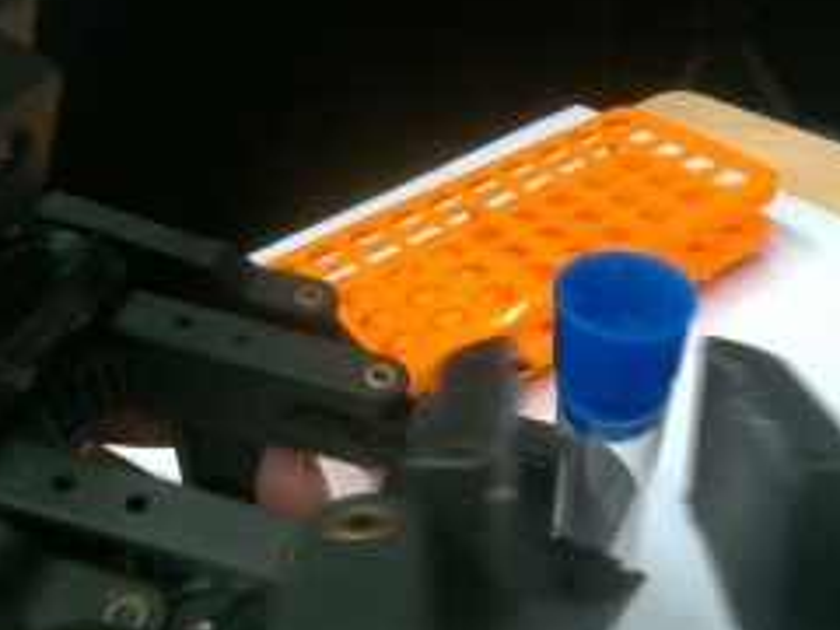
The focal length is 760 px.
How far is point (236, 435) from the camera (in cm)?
11.8
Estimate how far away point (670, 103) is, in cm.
59.2
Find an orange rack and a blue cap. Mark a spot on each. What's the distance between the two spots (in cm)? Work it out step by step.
Orange rack: at (442, 267), depth ≈ 34.5 cm
Blue cap: at (621, 292), depth ≈ 6.9 cm
Gap across the image ≈ 6.0 cm
Depth gap = 34.5 - 6.9 = 27.6 cm
Straight-line distance = √(gap across the image² + depth gap²) = √(6.0² + 27.6²) = 28.2 cm
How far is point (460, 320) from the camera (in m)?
0.317
